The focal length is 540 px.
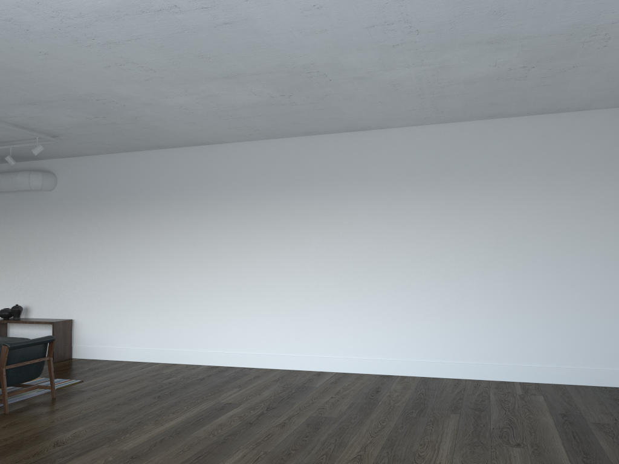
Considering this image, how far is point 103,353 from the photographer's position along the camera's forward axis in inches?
327

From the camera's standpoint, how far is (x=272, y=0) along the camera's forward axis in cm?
358

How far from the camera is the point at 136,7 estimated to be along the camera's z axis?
12.0 feet

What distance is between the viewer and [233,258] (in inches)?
304

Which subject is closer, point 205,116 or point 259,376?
point 205,116

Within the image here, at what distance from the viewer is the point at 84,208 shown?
8.58 metres

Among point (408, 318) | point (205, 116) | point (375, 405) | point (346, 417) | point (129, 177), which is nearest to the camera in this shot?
point (346, 417)

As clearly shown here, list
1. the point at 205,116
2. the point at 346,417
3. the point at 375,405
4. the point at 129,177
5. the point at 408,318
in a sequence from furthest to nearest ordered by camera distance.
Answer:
the point at 129,177 > the point at 408,318 > the point at 205,116 > the point at 375,405 > the point at 346,417

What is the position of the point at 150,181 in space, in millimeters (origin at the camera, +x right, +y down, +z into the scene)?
(-2432, -773, 8215)

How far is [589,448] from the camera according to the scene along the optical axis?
4157 millimetres

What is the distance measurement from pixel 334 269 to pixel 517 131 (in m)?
2.89

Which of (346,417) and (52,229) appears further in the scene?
(52,229)

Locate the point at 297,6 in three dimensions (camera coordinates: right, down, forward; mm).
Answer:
(-81, -1544, 3666)

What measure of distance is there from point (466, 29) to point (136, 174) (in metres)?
5.77

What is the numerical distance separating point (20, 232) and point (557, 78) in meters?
8.29

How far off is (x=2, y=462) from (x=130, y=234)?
15.1ft

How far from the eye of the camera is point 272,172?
7.58 m

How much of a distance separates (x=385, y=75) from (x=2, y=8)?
3149 mm

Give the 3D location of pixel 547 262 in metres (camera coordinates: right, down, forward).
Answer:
(2.85, 0.36, 6.41)

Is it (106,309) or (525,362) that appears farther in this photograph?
(106,309)

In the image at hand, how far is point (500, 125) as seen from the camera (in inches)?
262

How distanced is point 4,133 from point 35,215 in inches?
83.5

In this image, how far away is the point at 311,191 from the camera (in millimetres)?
7393
